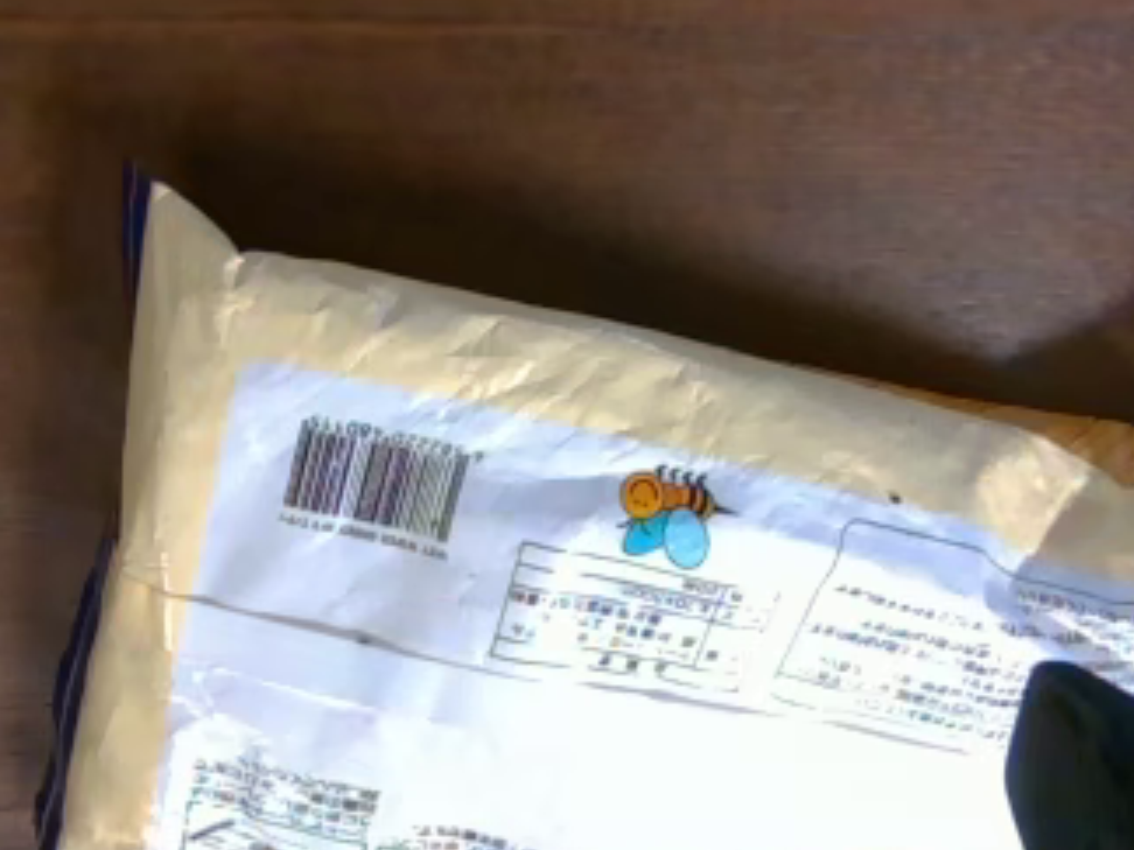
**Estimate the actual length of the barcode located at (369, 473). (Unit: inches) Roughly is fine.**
I make the barcode located at (369, 473) about 1 inch.

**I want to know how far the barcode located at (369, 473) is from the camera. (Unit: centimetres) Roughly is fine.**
About 17 centimetres from the camera.

